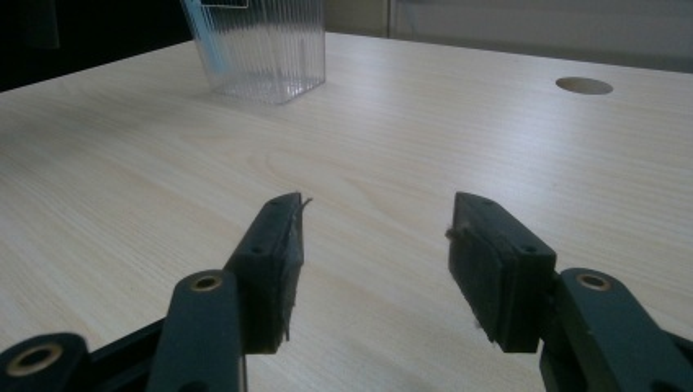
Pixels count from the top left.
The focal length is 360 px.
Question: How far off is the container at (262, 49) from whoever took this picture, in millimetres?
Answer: about 307 mm

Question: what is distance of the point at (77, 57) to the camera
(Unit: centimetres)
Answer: about 64.0 cm

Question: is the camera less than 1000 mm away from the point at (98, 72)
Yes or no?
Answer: yes

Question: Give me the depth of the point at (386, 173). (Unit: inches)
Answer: about 9.5 in

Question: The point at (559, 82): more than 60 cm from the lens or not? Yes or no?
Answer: no

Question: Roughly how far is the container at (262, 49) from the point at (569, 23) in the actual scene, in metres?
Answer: about 1.491 m

